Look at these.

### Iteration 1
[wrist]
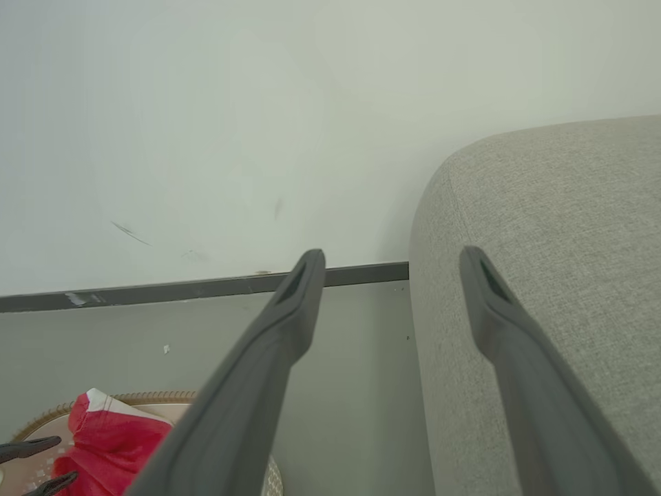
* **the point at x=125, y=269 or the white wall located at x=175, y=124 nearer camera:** The white wall located at x=175, y=124.

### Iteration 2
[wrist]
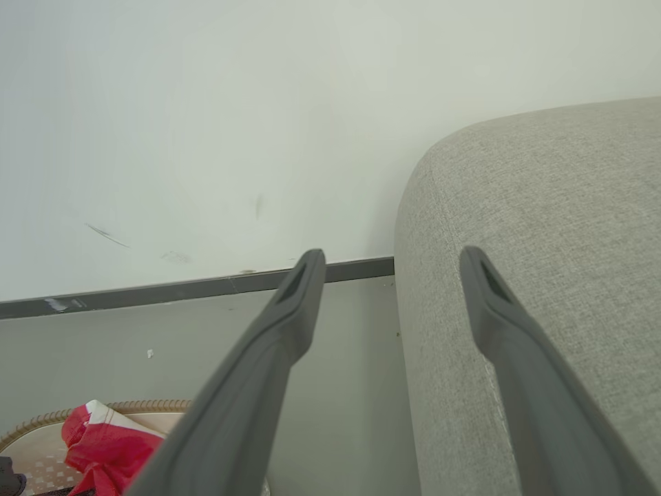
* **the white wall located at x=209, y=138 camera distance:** 44.7cm.

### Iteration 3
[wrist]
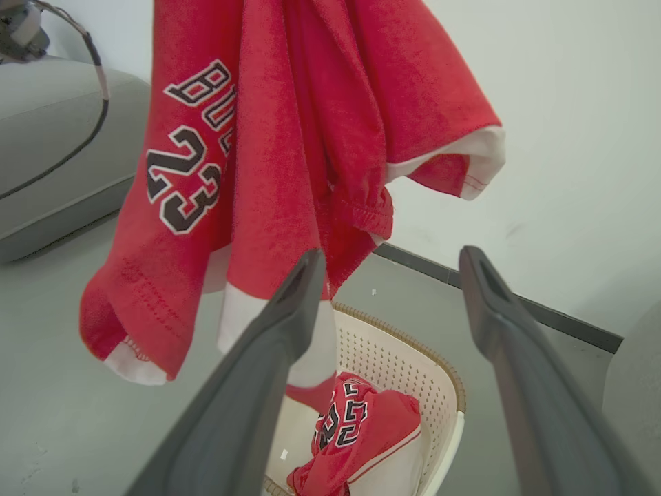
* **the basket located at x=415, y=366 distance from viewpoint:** 47.7cm.
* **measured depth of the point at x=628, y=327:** 51.1cm.
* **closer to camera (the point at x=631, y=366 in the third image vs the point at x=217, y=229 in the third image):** The point at x=217, y=229 in the third image.
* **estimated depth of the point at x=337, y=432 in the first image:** 46.1cm.

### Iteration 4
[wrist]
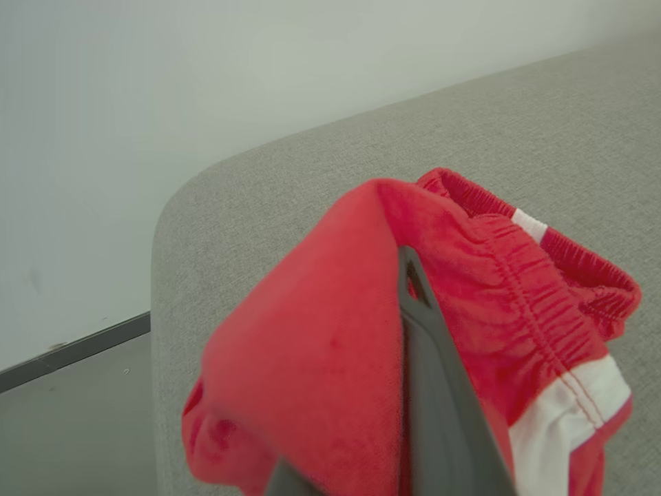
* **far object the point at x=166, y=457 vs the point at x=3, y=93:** The point at x=3, y=93.

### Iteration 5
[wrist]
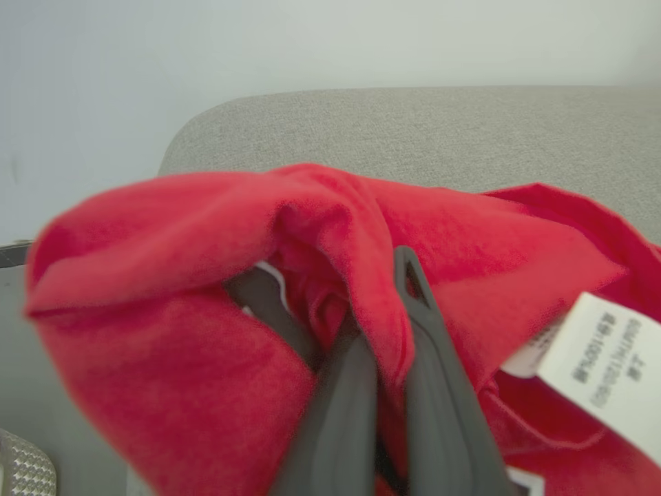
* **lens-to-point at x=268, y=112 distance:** 22.8cm.
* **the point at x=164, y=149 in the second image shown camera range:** 46.1cm.
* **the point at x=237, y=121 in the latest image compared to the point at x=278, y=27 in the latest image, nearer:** The point at x=237, y=121 in the latest image.
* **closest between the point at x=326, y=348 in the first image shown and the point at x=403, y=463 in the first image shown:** The point at x=403, y=463 in the first image shown.
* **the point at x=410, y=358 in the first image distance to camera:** 51.5cm.
